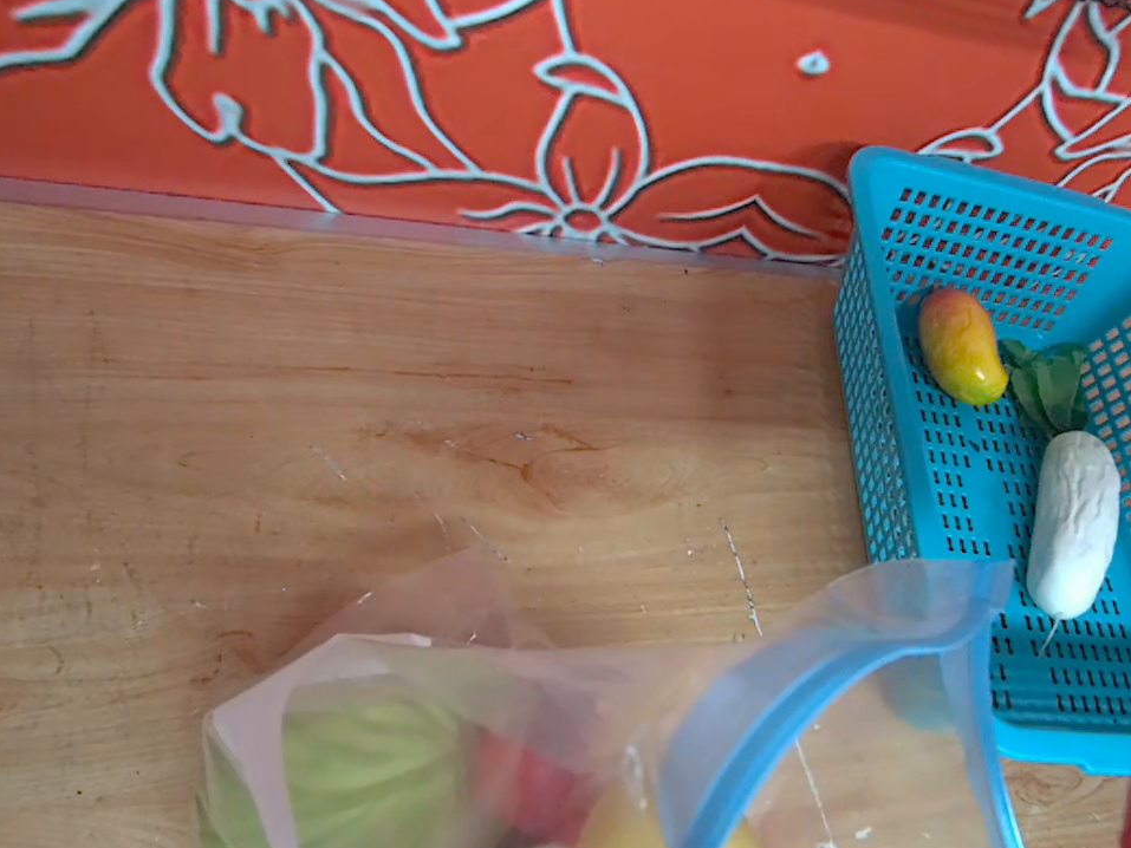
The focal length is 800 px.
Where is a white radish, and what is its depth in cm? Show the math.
Position in the image: (1080, 489)
Edges: (1062, 617), (1087, 434)
Size in the image = sqrt((1087 - 1062)^2 + (617 - 434)^2) = 185 px
True size: about 11.9 cm
Distance = focal length * true size / size in the image = 800 * 11.9 / 185 = 51.5 cm
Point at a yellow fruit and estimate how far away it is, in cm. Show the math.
Position in the image: (955, 321)
Edges: (943, 288), (977, 405)
Size in the image = sqrt((977 - 943)^2 + (405 - 288)^2) = 122 px
True size: about 8.0 cm
Distance = focal length * true size / size in the image = 800 * 8.0 / 122 = 52.5 cm
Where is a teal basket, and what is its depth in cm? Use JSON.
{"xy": [1080, 273], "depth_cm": 57.9}
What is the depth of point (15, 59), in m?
0.407
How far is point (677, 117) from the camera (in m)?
0.496
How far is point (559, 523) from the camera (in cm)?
43.8
